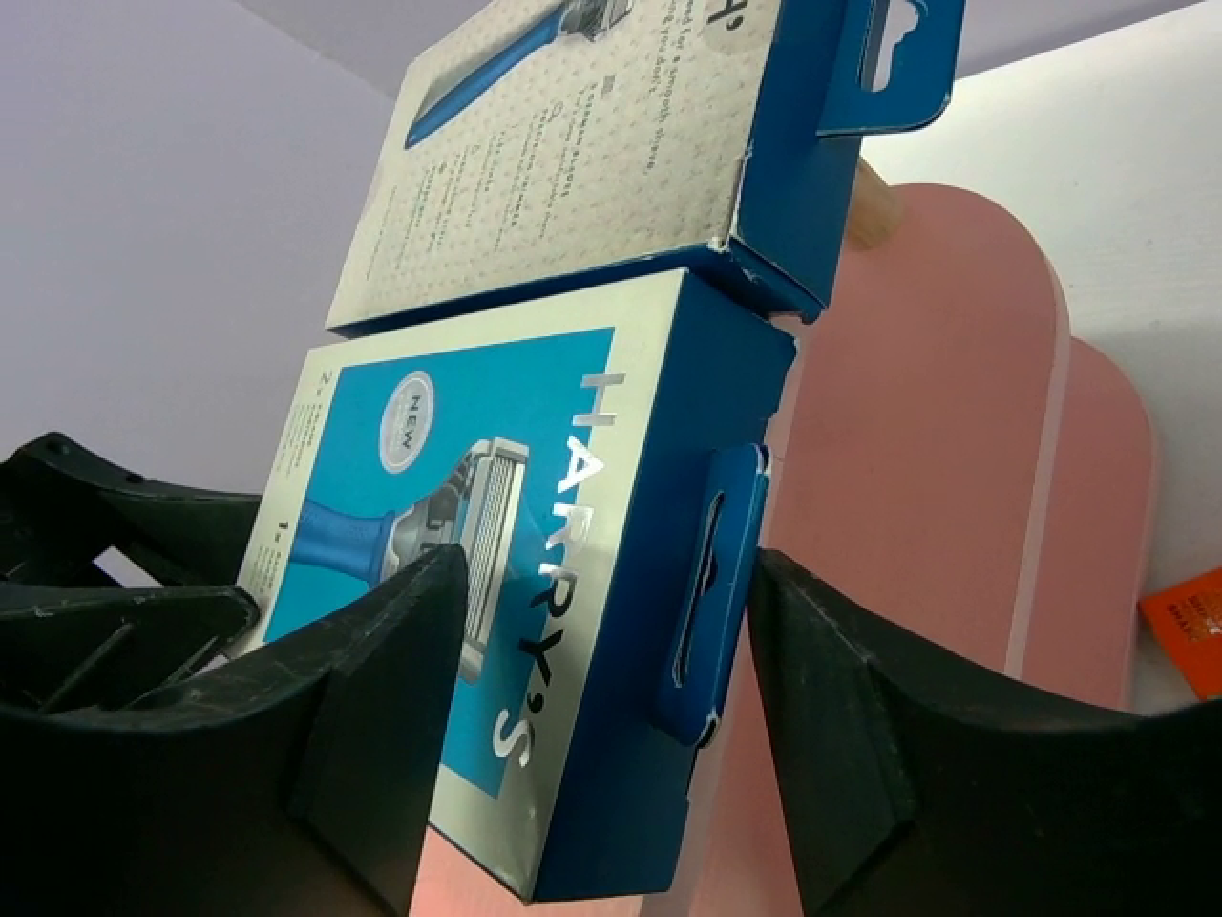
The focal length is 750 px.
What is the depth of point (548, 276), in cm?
16.6
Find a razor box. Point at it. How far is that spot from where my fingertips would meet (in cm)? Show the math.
Where the fingertips would meet: at (592, 551), depth ≈ 14.9 cm
Razor box: at (569, 438), depth ≈ 14.5 cm
Ahead = object depth - fingertip depth = 14.5 - 14.9 = -0.4 cm
Right of the fingertips ≈ -0.4 cm
Down from the fingertips ≈ -2.2 cm
Straight-line distance = sqrt(ahead^2 + right^2 + down^2) = sqrt((-0.4)^2 + (-0.4)^2 + (-2.2)^2) = 2.3 cm
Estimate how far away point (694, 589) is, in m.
0.13
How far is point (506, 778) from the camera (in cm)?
13.1
